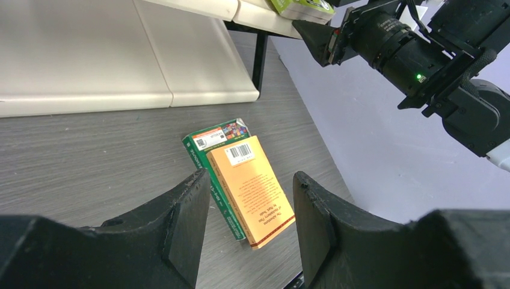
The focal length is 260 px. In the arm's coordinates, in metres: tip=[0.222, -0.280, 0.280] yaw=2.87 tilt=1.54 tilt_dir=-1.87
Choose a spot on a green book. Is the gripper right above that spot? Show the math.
Green book: pixel (218, 135)
Spot straight below the gripper: (115, 264)
Error right in the image ≈ 0.100 m
Error up in the image ≈ 0.227 m
Image right, in the arm's axes = (cos(yaw), sin(yaw)) = (cos(2.87), sin(2.87)) = (-0.963, 0.268)
Image up, in the arm's axes = (-sin(yaw), cos(yaw)) = (-0.268, -0.963)
Move = error right × image right + error up × image up = 0.100 × (-0.963, 0.268) + 0.227 × (-0.268, -0.963) = (-0.157, -0.192) m
New position = tip + move = (0.222, -0.280) + (-0.157, -0.192) = (0.065, -0.472) m
Length of the move = √((-0.157)² + (-0.192)²) = 0.248 m
Lined up (within 0.02 m)? 0.248 ≥ 0.02, so no
